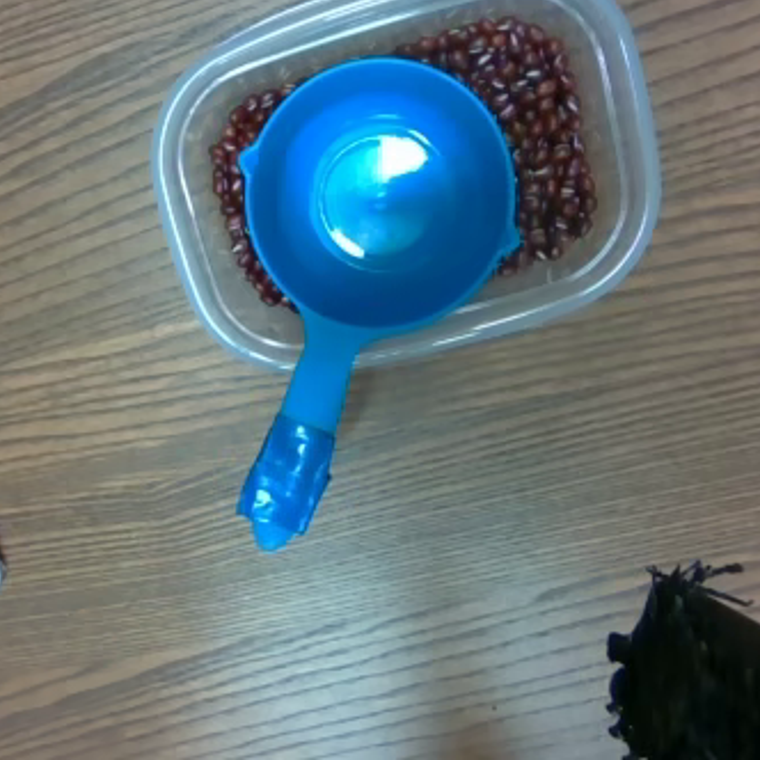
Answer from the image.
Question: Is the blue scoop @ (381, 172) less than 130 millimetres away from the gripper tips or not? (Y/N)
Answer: N.

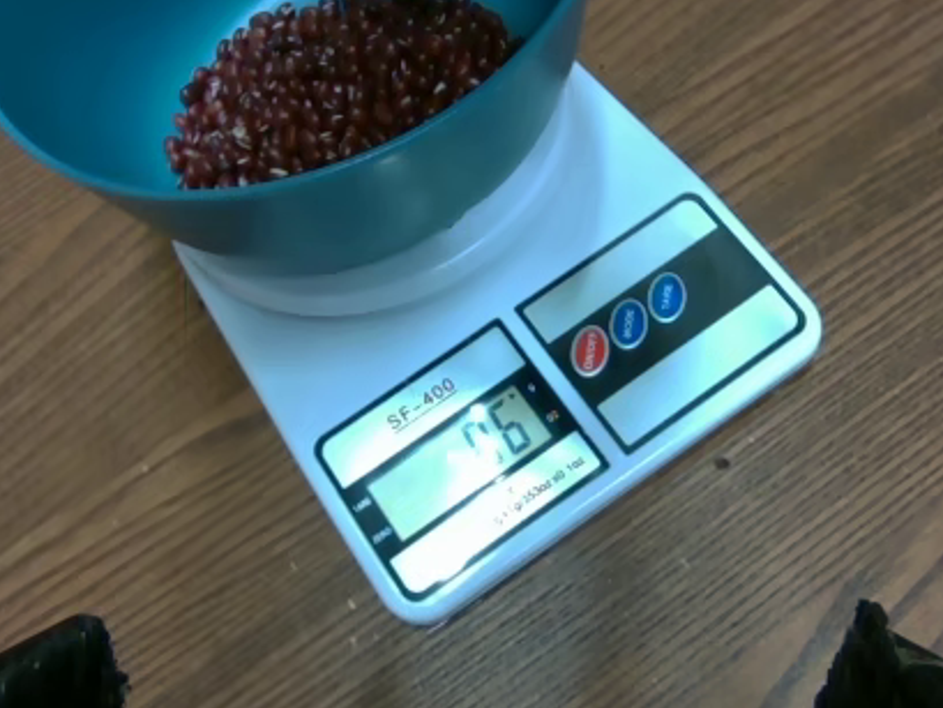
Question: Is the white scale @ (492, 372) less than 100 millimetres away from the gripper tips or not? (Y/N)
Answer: N.

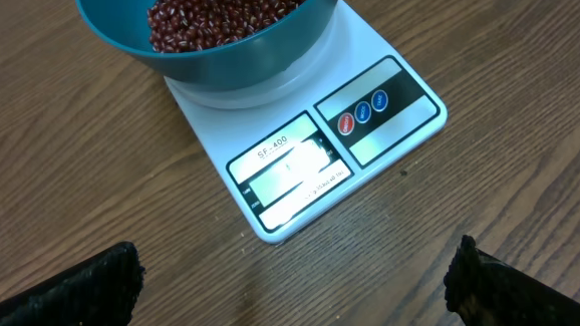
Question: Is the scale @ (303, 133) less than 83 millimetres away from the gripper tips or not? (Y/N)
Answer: N.

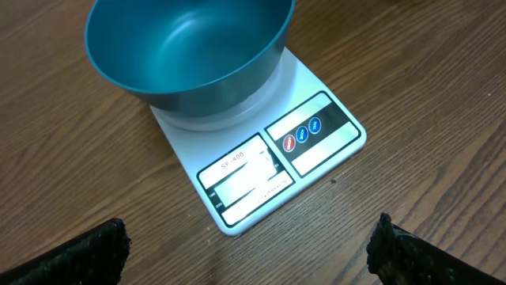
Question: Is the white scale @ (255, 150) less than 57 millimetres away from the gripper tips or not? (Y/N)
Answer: N.

